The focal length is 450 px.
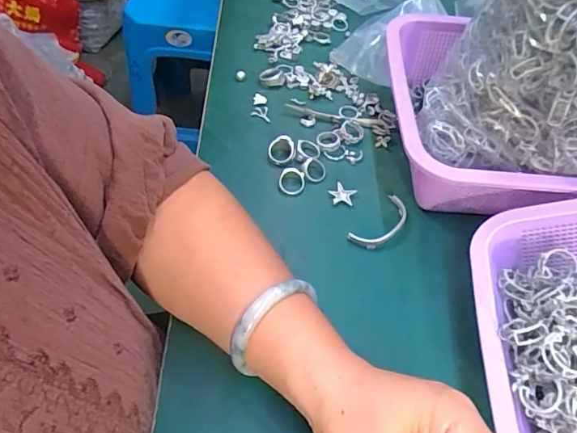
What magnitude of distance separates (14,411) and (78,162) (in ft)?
0.406

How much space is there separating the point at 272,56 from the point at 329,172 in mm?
181

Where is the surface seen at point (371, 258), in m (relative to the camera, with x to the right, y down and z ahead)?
(0.068, 0.034, 0.376)

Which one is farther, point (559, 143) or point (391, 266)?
point (391, 266)

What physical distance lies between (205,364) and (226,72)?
323 mm

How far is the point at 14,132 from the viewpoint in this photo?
196 mm

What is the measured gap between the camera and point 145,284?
0.312 metres

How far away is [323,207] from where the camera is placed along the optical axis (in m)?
0.401

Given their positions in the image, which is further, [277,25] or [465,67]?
[277,25]

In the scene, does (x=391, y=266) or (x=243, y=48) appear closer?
(x=391, y=266)

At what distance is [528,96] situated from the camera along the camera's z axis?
0.320 metres

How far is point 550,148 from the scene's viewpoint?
32.6cm

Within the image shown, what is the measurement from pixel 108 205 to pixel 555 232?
0.999ft

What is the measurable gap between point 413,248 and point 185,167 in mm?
199

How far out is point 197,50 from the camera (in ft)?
3.290

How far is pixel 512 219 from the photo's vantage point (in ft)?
1.080

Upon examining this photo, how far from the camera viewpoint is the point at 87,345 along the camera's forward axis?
0.693ft

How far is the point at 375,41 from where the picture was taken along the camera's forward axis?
483mm

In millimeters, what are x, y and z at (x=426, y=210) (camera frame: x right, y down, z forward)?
(121, -5, 400)

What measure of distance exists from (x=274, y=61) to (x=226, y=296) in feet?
1.073

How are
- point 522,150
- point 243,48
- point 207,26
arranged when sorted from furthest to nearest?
point 207,26 → point 243,48 → point 522,150

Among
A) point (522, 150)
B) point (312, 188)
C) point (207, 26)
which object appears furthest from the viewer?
point (207, 26)

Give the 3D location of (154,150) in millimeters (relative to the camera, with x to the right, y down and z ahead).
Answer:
(-84, -42, 286)
